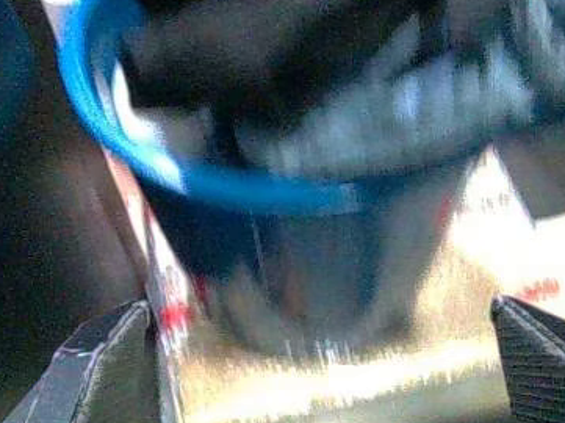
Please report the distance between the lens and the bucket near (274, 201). 29.4 centimeters
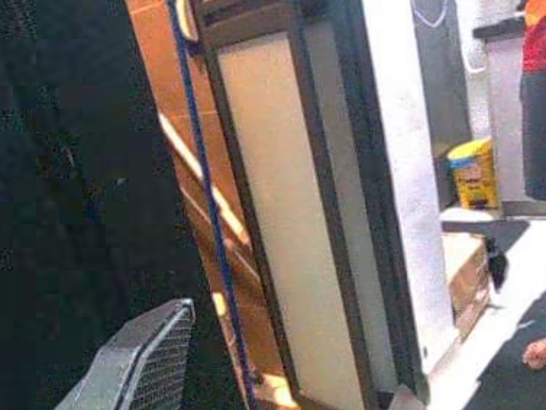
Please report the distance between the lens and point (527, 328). 150.1 centimeters
